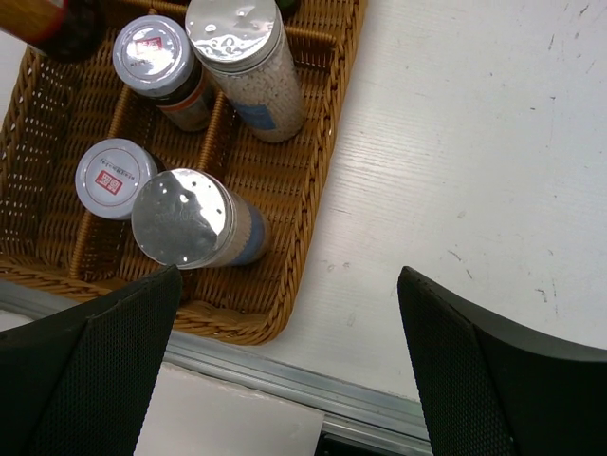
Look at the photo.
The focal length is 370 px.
The forward distance from the fingertips along the approach axis to the metal rail at (284, 370) is 4 centimetres.
The metal rail at (284, 370) is positioned to the gripper's left.
